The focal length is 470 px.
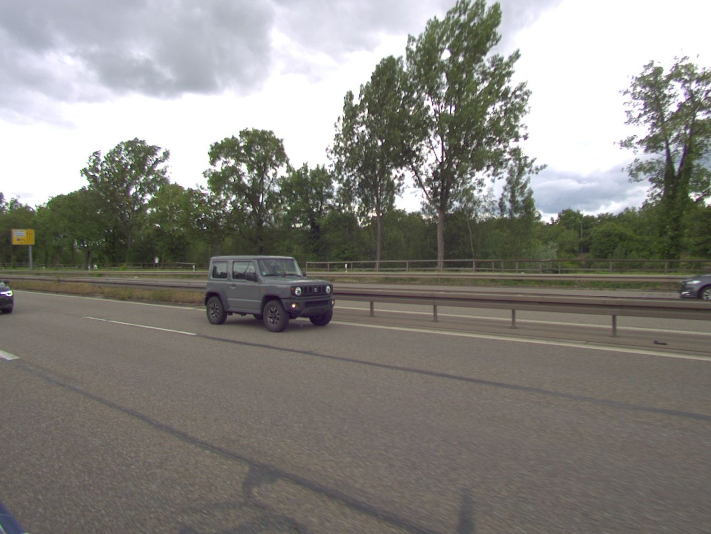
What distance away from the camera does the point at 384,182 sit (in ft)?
155

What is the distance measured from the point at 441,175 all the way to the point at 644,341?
29.4 metres

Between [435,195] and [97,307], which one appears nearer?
[97,307]

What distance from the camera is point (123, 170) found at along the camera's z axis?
2610 inches

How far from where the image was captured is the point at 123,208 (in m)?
66.4

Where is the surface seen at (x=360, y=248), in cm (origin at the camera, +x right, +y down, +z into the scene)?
(53, -190, 5102)

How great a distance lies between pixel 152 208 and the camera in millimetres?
61551

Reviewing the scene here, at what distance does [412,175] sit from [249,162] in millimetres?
18224

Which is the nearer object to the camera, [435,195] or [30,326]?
[30,326]

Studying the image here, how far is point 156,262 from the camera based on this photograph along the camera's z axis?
6315 cm

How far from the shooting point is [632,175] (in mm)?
30052

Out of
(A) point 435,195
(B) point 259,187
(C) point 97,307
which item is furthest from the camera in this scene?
(B) point 259,187

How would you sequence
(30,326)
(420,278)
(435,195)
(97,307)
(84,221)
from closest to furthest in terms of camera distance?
(30,326) → (97,307) → (420,278) → (435,195) → (84,221)

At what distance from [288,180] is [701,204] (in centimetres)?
3168

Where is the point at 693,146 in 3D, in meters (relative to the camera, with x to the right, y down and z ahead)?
(19.41, -6.74, 27.11)

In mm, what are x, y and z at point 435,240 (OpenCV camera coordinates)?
(7013, -2207, 41121)

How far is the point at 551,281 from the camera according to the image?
25.0 meters

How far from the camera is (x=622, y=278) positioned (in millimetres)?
22743

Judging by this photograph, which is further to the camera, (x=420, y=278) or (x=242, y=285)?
(x=420, y=278)

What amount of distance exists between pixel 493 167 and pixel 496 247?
6025 millimetres

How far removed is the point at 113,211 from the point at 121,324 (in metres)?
72.1

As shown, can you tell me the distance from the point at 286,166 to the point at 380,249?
58.8 feet

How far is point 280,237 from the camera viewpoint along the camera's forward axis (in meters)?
50.6
